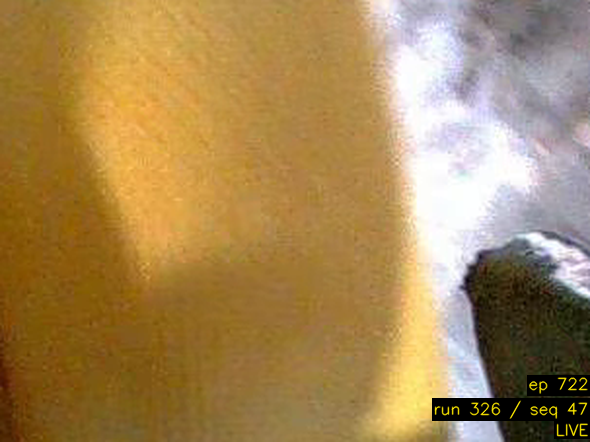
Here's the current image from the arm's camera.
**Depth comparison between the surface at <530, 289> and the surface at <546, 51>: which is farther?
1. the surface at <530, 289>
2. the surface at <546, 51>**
2

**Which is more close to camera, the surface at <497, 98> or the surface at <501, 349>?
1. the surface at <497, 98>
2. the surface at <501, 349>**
2

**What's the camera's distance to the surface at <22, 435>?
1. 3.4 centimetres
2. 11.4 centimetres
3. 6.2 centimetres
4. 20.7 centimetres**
3

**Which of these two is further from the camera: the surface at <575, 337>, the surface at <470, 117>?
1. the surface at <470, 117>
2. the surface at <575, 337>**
1

